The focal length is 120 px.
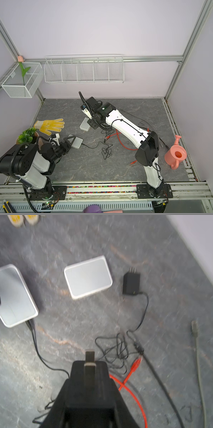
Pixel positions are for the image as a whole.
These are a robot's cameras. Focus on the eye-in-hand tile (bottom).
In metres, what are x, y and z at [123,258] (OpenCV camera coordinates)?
(0.042, -0.157, 0.325)

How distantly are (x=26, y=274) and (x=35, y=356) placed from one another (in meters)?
0.182

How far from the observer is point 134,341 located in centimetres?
33.3

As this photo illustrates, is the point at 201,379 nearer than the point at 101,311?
No

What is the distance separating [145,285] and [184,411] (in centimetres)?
34.5

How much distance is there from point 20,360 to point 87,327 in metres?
0.170

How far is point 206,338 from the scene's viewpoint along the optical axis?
400 mm

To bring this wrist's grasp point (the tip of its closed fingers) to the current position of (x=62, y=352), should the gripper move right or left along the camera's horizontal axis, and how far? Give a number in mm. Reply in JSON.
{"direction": "left", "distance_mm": 91}

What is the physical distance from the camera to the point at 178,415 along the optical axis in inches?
14.46

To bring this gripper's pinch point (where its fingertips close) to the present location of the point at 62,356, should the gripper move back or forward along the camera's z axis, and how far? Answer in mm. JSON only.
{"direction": "forward", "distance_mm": 183}

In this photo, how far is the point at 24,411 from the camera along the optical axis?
25.2 centimetres

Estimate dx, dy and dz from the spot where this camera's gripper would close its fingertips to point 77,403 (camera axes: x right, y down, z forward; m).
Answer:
(0.001, -0.009, -0.034)

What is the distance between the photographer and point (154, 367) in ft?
1.148

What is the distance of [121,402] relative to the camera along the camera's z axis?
69 millimetres

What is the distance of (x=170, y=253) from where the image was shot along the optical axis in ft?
1.204

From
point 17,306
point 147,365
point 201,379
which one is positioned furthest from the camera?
point 201,379

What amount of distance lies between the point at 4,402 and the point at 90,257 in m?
0.378

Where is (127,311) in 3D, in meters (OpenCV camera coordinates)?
(0.052, -0.025, 0.328)

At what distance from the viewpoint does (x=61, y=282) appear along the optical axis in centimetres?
27.7

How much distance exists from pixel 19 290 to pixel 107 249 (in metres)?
0.233

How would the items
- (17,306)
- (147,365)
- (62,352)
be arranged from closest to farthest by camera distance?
(17,306) < (62,352) < (147,365)

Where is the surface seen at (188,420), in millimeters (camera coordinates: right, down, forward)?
(223, 256, 380)

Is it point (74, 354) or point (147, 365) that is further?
point (147, 365)

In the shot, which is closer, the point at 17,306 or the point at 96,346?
the point at 17,306

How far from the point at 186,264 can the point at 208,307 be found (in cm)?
13.5

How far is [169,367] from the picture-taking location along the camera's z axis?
364mm

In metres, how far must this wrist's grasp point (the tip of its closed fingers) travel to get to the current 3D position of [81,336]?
0.202
